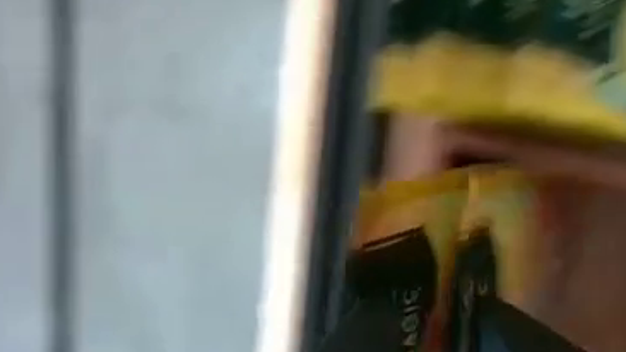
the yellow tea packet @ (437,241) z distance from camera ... 0.1 metres
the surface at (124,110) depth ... 1.4 metres
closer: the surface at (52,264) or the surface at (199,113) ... The surface at (199,113)
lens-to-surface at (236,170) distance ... 1.2 metres
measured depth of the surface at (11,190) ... 1.6 metres
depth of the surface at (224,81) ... 1.2 metres
